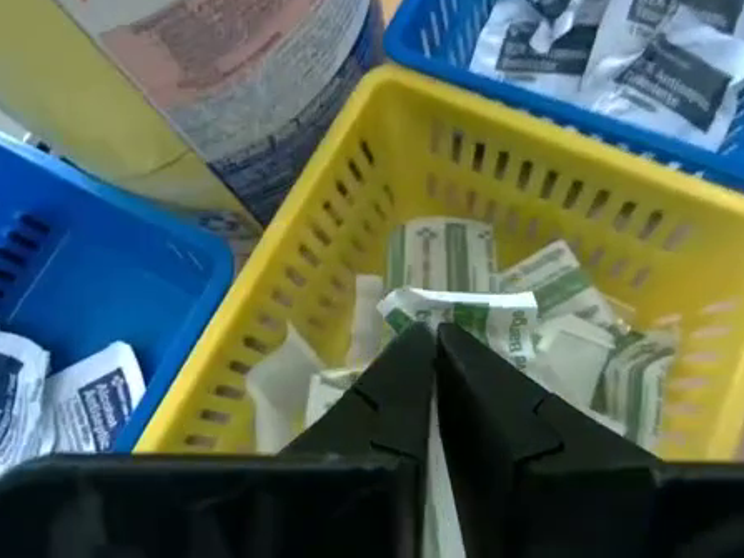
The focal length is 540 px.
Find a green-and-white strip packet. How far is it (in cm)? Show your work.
Position in the image: (440, 249)
Edge pixels: (388, 252), (494, 256)
Size in the image = √((494 − 388)² + (256 − 252)²) = 106 px
Actual size ≈ 3.3 cm
Depth = focal length × actual size ÷ size in the image = 540 × 3.3 ÷ 106 = 16.8 cm
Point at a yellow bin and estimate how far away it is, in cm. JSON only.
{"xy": [688, 249], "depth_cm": 13.9}
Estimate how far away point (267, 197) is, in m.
0.152
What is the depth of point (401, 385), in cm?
7.7
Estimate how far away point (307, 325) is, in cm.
16.0
